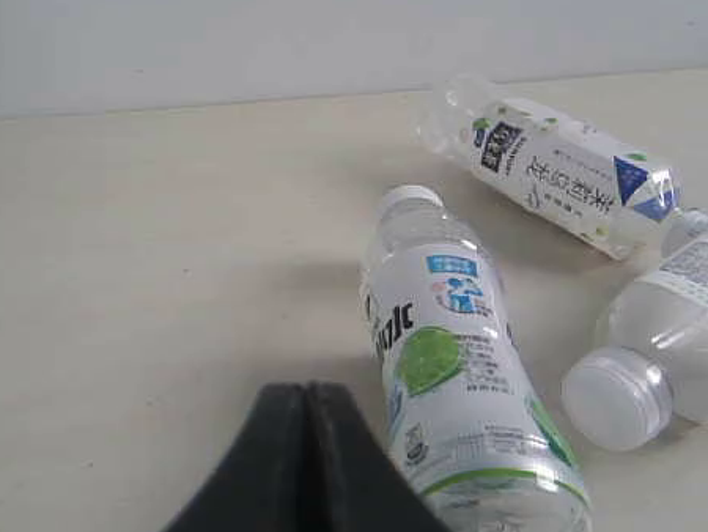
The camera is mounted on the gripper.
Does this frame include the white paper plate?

No.

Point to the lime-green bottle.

(472, 395)

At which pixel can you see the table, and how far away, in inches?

(41, 287), 17.8 inches

